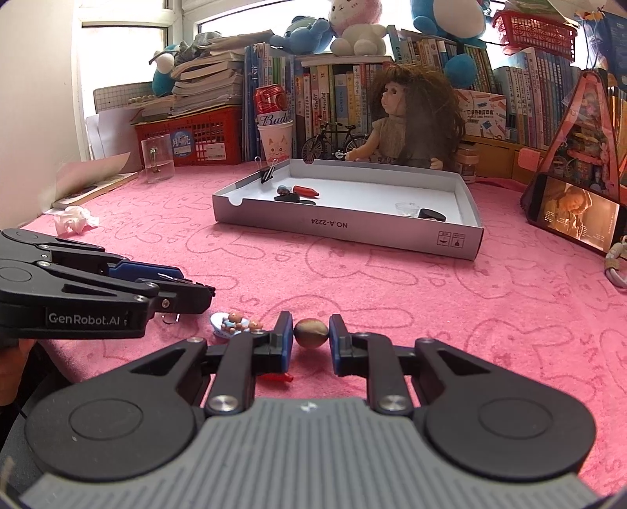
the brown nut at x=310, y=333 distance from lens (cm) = 14
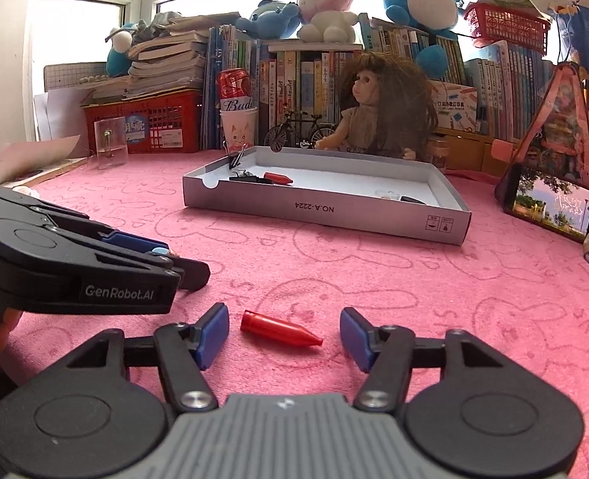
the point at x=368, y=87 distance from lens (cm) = 48
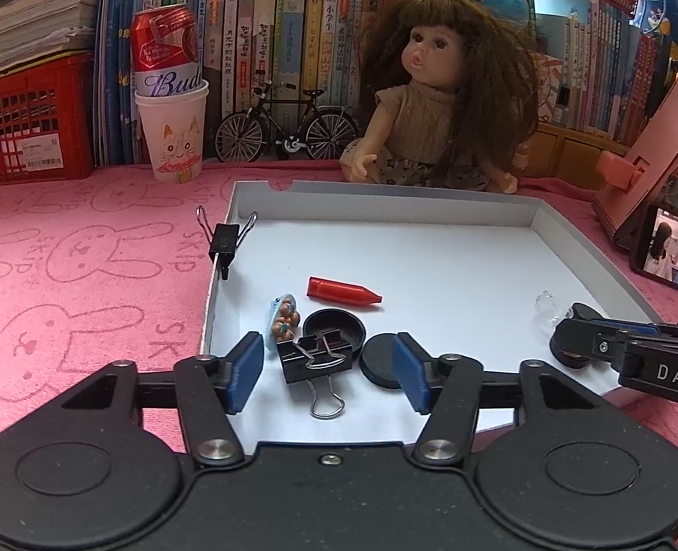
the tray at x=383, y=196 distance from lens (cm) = 32
